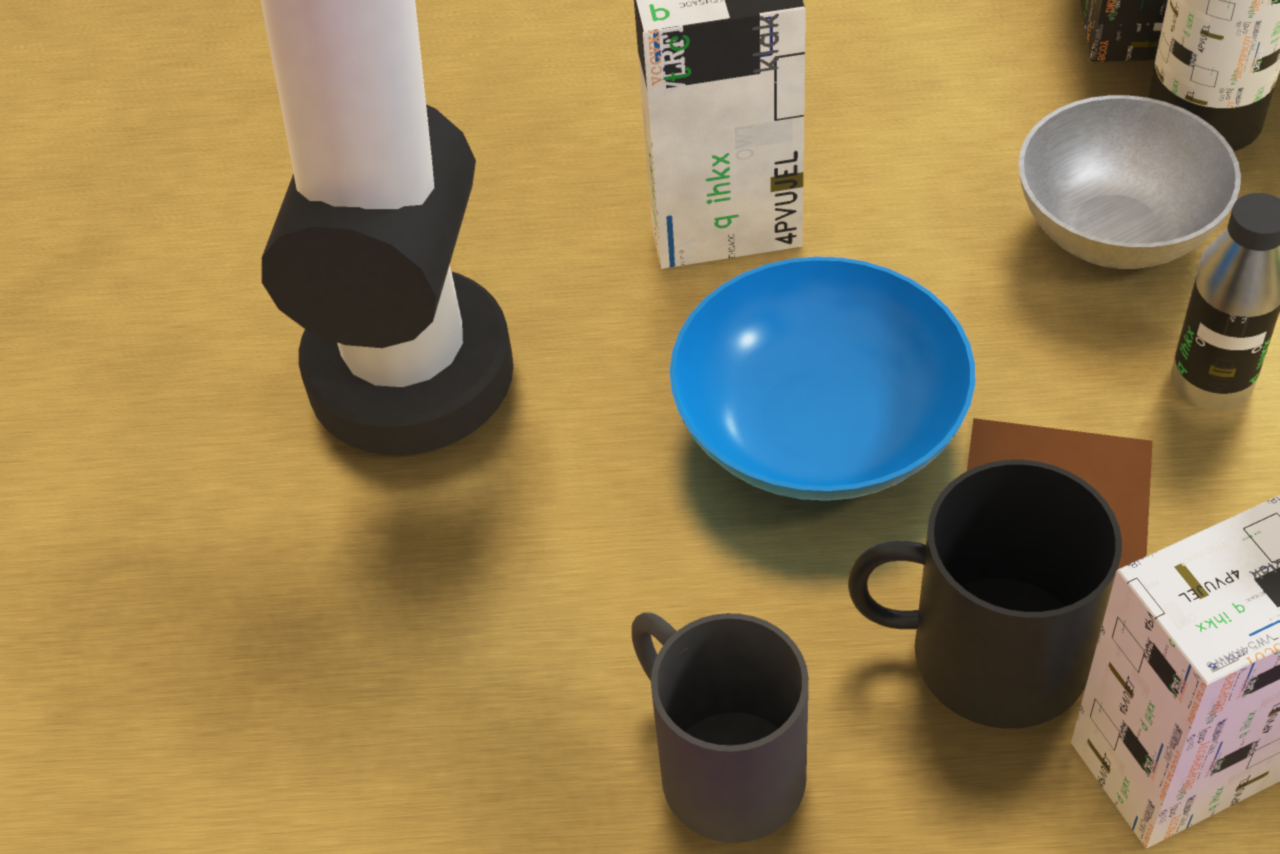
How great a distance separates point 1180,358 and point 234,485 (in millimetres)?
551

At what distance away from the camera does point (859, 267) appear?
1060 mm

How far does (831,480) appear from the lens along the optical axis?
101.3cm

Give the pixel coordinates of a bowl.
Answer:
(822,377)

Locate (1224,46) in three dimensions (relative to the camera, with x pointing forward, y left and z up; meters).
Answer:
(1.093, -0.356, 0.232)

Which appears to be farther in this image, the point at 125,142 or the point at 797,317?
the point at 125,142

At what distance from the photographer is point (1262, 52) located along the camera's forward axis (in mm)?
1097

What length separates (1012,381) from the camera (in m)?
1.057

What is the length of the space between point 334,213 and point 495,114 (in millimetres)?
330

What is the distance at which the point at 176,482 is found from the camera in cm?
104.9

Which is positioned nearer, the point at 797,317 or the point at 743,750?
the point at 743,750

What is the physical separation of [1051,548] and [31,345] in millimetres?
634

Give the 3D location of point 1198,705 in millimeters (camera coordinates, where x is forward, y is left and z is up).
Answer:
(762, -237, -118)

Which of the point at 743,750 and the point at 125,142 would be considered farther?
the point at 125,142

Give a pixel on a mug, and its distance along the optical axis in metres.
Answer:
(1009, 563), 0.957 metres

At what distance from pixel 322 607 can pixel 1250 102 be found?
65.1cm

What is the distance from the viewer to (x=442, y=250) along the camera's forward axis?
0.955 metres

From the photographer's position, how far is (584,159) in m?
1.195

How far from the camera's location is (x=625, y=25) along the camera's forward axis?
127.7 centimetres
